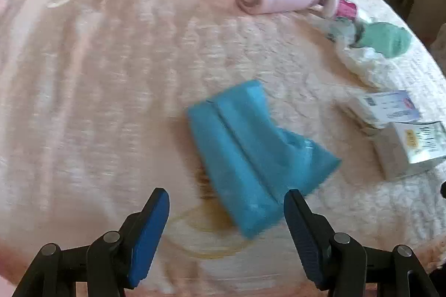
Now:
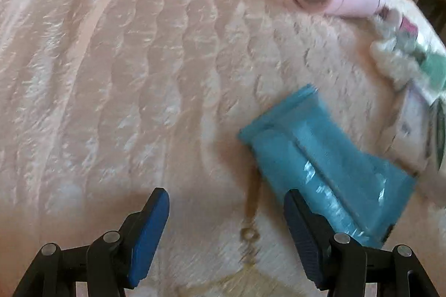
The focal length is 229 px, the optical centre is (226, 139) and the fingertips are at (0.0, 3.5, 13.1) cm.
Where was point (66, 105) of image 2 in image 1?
[68, 109]
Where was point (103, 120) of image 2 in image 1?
[96, 114]
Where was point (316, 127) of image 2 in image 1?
[237, 101]
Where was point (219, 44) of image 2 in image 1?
[176, 51]
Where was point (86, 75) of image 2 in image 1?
[80, 87]
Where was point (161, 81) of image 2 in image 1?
[135, 82]
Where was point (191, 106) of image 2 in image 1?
[157, 96]
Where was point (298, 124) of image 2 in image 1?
[224, 98]
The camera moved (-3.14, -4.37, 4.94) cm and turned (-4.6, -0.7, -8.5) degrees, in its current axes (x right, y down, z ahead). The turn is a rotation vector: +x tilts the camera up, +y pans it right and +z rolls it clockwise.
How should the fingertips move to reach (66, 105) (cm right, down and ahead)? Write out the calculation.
In image 1: (68, 109)
Lens distortion: too large to triangulate
Depth by eye ~ 13.7 cm
Right of the camera ~ -11.8 cm
Down from the camera ~ -2.4 cm
Offset = (right, down, depth) - fingertips = (-11.8, -2.4, 13.7) - (0.0, 3.5, 13.1) = (-11.8, -5.9, 0.6) cm
If I closed now, would that point be between the fingertips? no
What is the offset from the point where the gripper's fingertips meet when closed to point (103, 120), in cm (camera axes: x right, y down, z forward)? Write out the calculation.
In image 1: (96, 114)
Lens distortion: too large to triangulate
Depth by eye ~ 13.9 cm
Right of the camera ~ -8.4 cm
Down from the camera ~ -1.3 cm
Offset = (right, down, depth) - fingertips = (-8.4, -1.3, 13.9) - (0.0, 3.5, 13.1) = (-8.4, -4.8, 0.8) cm
If I closed now, would that point be between the fingertips? no
